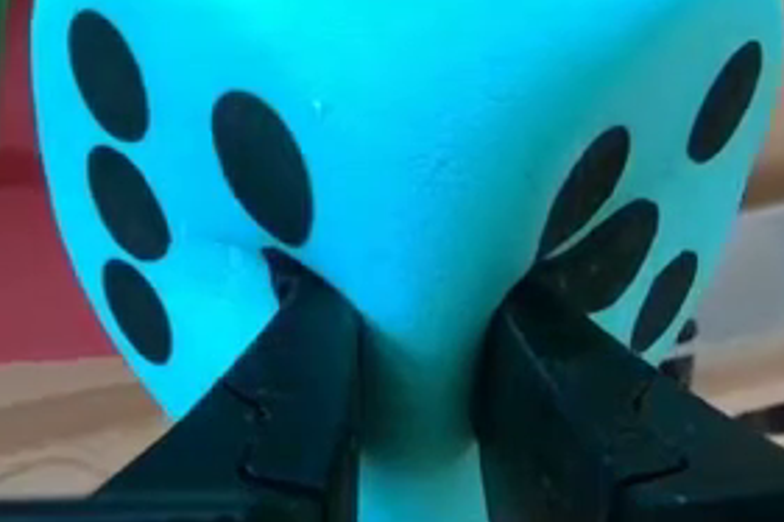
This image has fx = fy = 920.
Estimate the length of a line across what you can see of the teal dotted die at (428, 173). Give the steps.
Real size ~ 10.3 cm
Edges: (34, 23), (704, 278)
Size in pixels = sqrt((704 - 34)**2 + (278 - 23)**2) = 717 px
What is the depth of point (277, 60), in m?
0.089
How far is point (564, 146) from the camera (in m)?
0.090
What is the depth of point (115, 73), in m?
0.111
